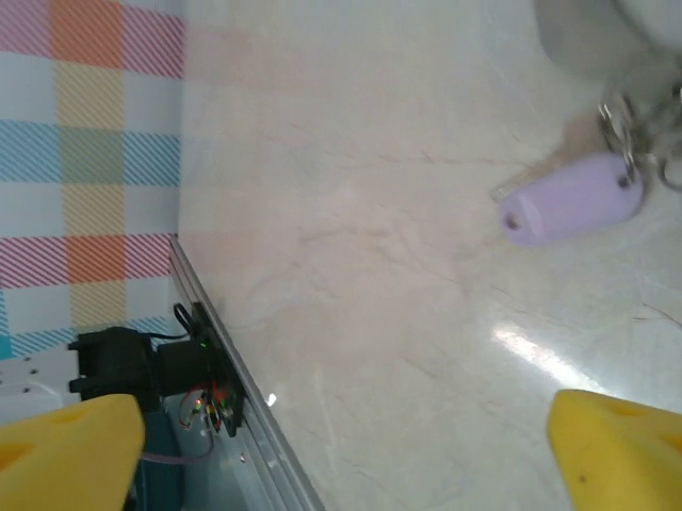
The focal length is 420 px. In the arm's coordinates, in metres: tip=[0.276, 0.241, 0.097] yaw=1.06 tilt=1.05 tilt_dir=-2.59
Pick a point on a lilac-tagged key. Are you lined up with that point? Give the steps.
Lilac-tagged key: pixel (588, 196)
Spot straight below the gripper: (564, 352)
Error right in the picture ≈ 0.009 m
Error up in the picture ≈ 0.052 m
Picture right, in the arm's axes = (cos(yaw), sin(yaw)) = (cos(1.06), sin(1.06)) = (0.489, 0.872)
Picture up, in the arm's axes = (-sin(yaw), cos(yaw)) = (-0.872, 0.489)
Move = error right × picture right + error up × picture up = 0.009 × (0.489, 0.872) + 0.052 × (-0.872, 0.489) = (-0.041, 0.033) m
Target = tip + move = (0.276, 0.241) + (-0.041, 0.033) = (0.235, 0.274) m
Distance to move = √((-0.041)² + 0.033²) = 0.053 m
Lined up (within 0.02 m)? 0.053 ≥ 0.02, so no
